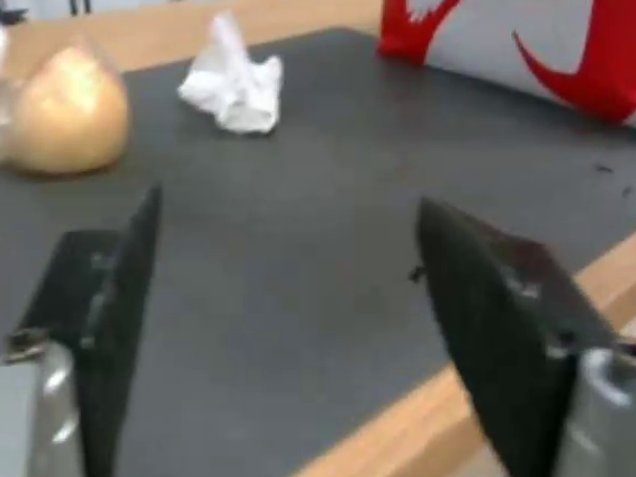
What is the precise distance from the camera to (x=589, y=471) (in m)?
0.085

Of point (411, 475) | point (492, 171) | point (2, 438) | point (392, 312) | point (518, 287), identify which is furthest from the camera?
point (492, 171)

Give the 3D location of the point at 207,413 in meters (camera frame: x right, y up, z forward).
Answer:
(-0.044, -0.052, 0.213)

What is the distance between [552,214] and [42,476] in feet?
1.097

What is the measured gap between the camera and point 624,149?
0.424 meters

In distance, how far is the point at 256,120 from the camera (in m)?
0.399

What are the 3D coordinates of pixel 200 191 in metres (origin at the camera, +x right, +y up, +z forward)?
(-0.075, 0.023, 0.341)

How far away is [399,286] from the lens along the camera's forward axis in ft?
0.935

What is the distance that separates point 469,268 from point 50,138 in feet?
0.964

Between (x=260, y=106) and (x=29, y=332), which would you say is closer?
(x=29, y=332)

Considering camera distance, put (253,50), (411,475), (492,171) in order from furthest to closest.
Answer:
(253,50) > (492,171) > (411,475)

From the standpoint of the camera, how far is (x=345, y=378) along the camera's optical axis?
0.235 meters

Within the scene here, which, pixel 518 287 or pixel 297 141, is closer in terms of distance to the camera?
pixel 518 287

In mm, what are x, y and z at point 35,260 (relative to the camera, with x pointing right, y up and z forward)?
(-150, -9, 273)

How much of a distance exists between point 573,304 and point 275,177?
0.280 m

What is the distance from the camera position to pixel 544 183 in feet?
1.247

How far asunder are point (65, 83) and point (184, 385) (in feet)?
0.630

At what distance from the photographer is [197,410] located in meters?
0.214

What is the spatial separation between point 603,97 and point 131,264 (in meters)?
0.422

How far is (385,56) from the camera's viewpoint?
0.590 metres

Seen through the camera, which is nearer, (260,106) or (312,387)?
(312,387)

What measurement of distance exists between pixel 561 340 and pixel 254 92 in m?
0.332

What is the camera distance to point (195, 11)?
0.728 m
